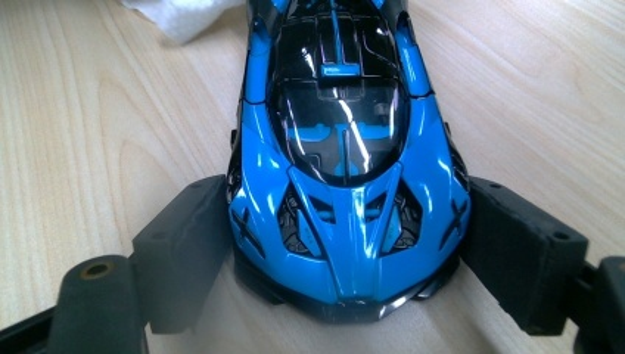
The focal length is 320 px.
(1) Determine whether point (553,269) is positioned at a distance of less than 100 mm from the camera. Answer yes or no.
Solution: yes
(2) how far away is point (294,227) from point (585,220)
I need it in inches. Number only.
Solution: 4.0
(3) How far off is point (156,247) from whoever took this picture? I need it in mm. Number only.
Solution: 62
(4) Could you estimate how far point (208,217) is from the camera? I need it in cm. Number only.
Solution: 7.7
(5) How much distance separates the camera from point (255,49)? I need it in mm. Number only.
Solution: 113
